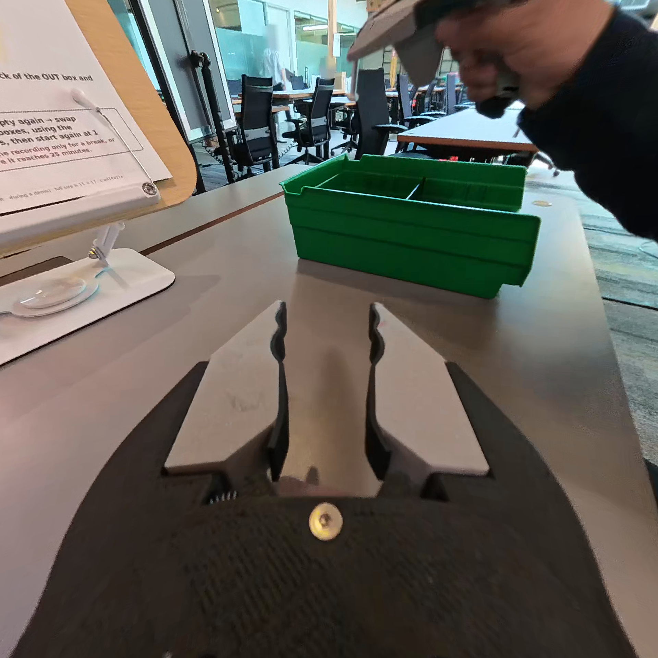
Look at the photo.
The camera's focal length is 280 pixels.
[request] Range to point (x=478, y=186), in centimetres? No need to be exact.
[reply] 42 centimetres
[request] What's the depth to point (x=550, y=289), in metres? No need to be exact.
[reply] 0.34 metres
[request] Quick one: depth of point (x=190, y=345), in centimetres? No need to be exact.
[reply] 27 centimetres
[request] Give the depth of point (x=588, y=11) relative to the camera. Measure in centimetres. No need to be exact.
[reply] 19 centimetres
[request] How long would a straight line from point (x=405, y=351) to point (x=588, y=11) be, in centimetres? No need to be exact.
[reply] 29 centimetres
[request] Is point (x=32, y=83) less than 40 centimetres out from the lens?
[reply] yes
